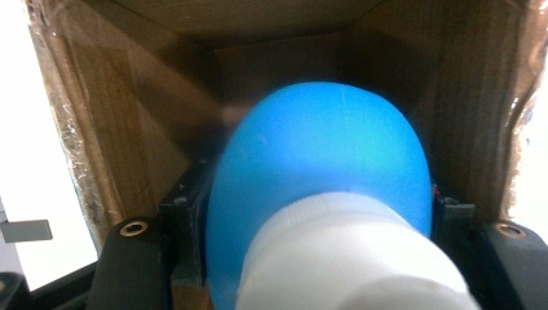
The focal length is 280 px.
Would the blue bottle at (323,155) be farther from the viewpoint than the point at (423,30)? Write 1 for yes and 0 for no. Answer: 0
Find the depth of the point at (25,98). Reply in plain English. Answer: That's 9.2 in.
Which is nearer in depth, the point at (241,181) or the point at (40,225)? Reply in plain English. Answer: Looks like the point at (241,181).
